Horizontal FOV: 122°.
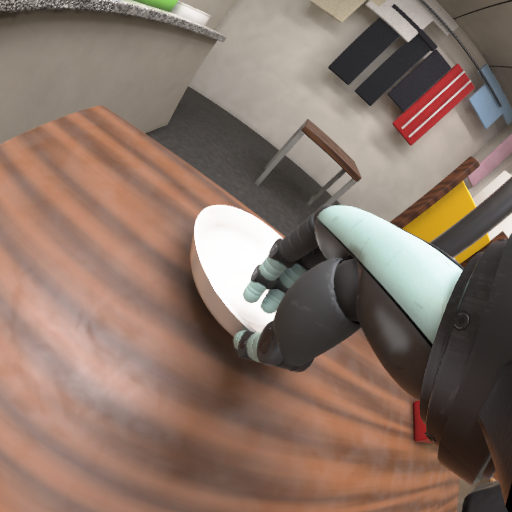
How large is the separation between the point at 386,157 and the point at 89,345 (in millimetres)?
3285

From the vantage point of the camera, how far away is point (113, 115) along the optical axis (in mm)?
295

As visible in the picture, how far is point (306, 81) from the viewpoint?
2242mm

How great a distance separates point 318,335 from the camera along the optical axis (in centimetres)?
7.9

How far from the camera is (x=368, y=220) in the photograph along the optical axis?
0.084m

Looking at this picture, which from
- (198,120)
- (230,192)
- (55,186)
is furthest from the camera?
(198,120)

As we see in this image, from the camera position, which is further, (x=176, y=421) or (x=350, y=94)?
(x=350, y=94)

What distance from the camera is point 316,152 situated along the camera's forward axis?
9.161ft

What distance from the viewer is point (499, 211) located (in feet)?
0.487

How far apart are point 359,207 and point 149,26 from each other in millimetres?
3153

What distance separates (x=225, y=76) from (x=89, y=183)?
3.055 metres

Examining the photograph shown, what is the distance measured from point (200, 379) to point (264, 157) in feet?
8.365

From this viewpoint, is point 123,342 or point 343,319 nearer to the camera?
point 343,319

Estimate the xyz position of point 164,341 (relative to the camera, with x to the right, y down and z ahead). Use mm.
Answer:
(-77, 72, 184)

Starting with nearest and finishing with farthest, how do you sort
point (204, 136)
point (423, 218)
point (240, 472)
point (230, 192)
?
1. point (240, 472)
2. point (423, 218)
3. point (230, 192)
4. point (204, 136)

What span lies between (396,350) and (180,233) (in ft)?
0.808

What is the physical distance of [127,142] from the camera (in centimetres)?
28.3

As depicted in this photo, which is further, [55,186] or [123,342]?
[55,186]

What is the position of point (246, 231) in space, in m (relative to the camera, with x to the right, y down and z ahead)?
(-0.012, -0.030, 0.293)

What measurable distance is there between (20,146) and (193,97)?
2862mm

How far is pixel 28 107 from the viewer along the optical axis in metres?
0.436

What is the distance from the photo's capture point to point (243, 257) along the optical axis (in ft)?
0.930

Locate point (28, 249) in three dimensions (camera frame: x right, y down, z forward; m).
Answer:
(-0.195, -0.006, 0.141)
